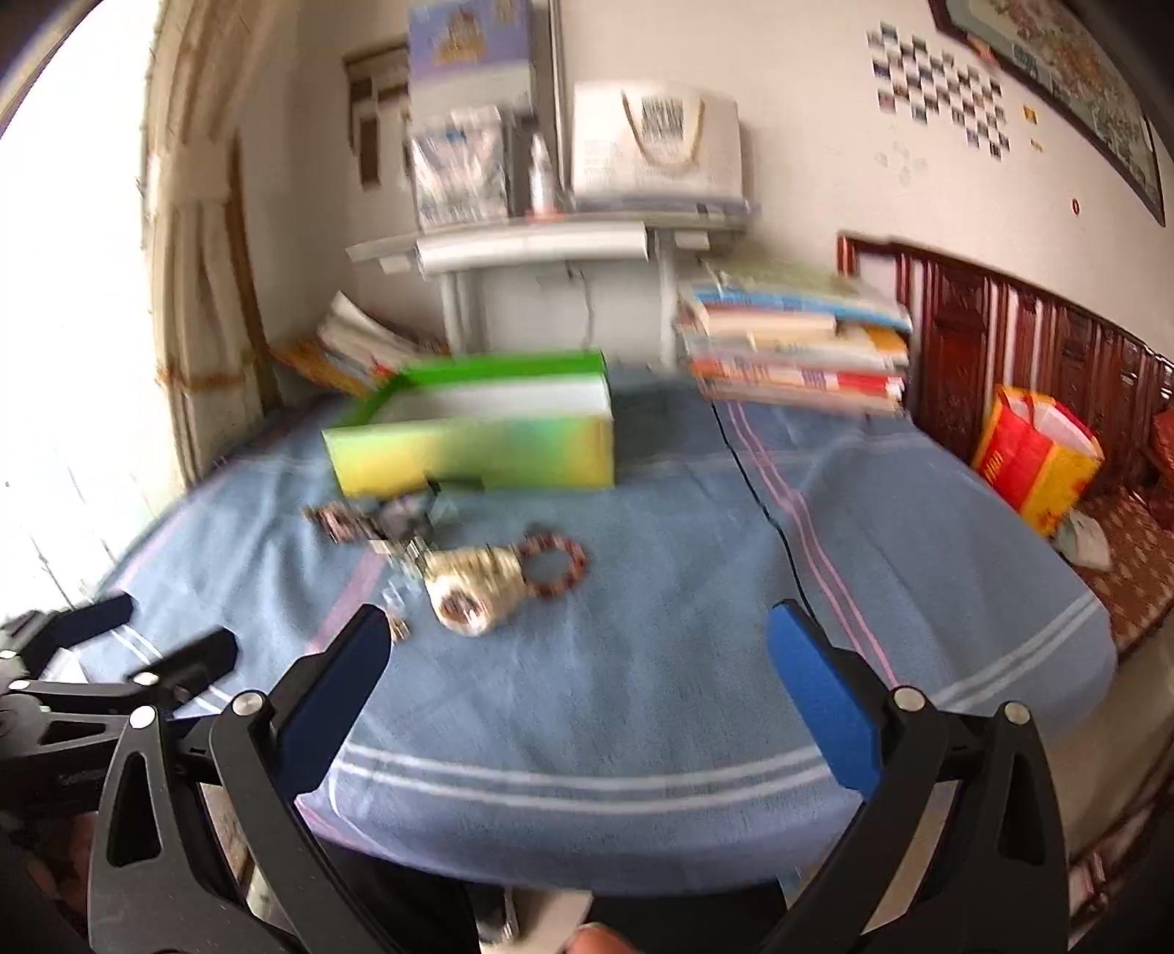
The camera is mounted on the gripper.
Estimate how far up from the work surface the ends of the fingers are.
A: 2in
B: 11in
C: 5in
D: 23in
C
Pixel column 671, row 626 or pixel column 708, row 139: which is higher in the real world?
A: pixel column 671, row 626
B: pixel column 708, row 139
B
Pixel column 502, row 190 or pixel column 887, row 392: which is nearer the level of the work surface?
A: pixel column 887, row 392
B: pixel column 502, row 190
A
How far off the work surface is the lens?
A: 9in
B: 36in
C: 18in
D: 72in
A
